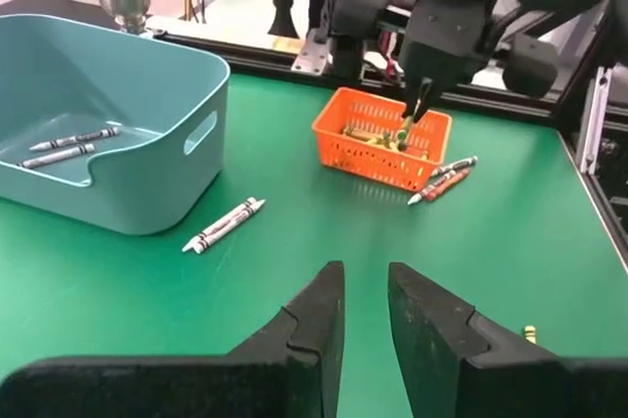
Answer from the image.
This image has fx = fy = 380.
**Project the fingertip-to-orange basket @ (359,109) vector onto the approach axis: how long is it? Answer in m. Leave out the unit.**
0.429

**Check whether the end effector's approach axis comes within 0.01 m of the orange basket. Write 1 for yes and 0 for no.**
0

